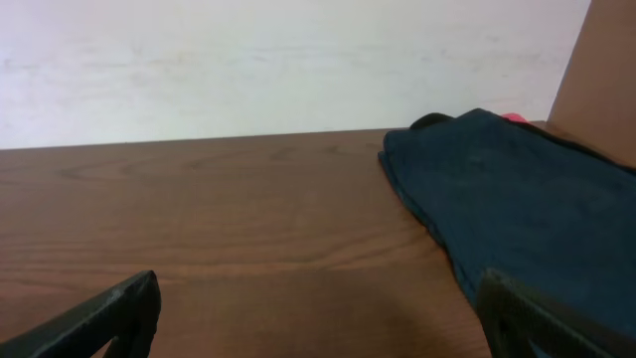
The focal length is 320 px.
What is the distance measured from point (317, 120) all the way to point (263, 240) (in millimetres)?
297

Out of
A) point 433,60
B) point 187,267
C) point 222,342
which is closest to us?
point 222,342

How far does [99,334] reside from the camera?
72 millimetres

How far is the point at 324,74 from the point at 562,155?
371 millimetres

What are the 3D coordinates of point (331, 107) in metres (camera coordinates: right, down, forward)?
(0.029, -0.126, 0.582)

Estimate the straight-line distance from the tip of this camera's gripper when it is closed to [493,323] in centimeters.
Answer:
4.8

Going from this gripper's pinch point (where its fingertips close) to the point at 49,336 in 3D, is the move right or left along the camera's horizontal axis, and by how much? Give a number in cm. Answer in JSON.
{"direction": "left", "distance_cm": 5.1}

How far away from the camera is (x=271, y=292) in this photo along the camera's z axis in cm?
29.8

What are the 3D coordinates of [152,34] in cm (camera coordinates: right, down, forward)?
(-25.3, -22.3, 49.8)

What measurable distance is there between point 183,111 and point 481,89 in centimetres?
54.3

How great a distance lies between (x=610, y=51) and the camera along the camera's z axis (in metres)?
0.508

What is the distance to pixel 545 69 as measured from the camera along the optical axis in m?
0.585

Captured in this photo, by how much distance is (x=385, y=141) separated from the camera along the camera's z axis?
50.6 centimetres

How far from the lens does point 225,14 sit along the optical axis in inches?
19.34

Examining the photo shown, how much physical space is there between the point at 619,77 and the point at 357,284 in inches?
21.21

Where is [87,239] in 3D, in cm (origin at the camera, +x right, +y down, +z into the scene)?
(-25.9, 7.0, 36.4)

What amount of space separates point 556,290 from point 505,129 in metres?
0.291

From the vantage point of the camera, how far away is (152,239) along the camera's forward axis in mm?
363

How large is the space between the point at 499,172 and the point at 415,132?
13.9 cm

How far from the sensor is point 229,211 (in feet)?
1.328

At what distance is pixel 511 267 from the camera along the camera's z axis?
0.293 meters

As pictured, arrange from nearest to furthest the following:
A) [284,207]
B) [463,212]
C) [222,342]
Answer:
1. [222,342]
2. [463,212]
3. [284,207]

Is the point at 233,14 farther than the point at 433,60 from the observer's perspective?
No

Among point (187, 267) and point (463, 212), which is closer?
point (187, 267)

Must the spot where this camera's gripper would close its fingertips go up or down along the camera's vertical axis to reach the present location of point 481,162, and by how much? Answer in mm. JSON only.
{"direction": "up", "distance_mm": 56}

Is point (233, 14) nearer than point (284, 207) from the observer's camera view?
No

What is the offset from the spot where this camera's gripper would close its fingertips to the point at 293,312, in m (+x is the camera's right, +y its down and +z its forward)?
(-0.018, 0.082, 0.184)
